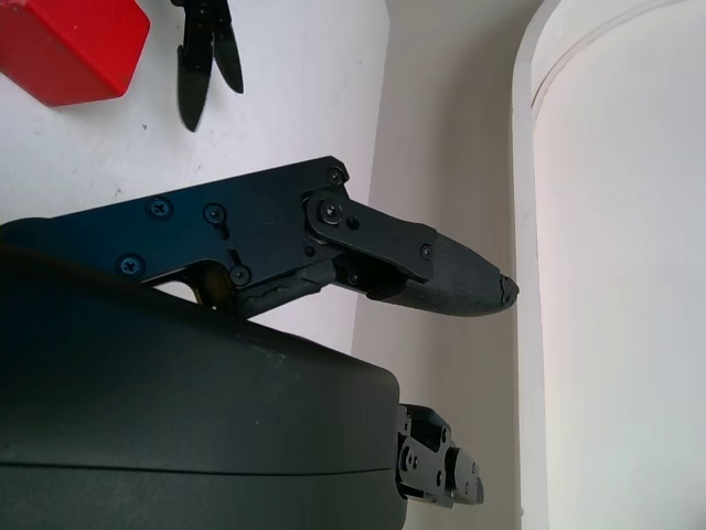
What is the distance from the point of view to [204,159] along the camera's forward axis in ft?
1.089

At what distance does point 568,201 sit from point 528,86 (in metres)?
0.238

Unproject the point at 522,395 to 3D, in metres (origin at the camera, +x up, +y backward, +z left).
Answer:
(-0.187, -0.625, -0.231)

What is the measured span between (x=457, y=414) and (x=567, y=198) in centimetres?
46.5

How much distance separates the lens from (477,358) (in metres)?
0.709

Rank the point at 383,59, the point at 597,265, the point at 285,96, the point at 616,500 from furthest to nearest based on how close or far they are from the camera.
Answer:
the point at 383,59
the point at 597,265
the point at 616,500
the point at 285,96

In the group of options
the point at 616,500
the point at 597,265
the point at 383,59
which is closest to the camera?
the point at 616,500

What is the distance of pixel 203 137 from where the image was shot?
0.330m

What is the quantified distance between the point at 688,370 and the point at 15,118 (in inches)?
34.33

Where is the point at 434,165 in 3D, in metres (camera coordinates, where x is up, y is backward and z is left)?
(0.217, -0.931, -0.154)

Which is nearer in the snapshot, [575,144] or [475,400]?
[475,400]

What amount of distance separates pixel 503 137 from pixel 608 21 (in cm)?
35.5

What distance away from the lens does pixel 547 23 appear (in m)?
0.872

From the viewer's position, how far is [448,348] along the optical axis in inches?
28.54

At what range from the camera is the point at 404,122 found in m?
0.958

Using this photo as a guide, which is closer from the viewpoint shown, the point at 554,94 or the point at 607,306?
the point at 607,306

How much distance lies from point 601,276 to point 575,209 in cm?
14.0

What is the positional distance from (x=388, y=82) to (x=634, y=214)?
0.586 m

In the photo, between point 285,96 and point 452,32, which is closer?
point 285,96

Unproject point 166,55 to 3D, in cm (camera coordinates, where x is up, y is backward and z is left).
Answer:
(14.2, -29.0, 13.2)

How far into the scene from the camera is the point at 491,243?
0.833 m

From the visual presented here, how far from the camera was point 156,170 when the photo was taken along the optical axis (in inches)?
11.14

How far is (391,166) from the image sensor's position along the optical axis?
91.5cm
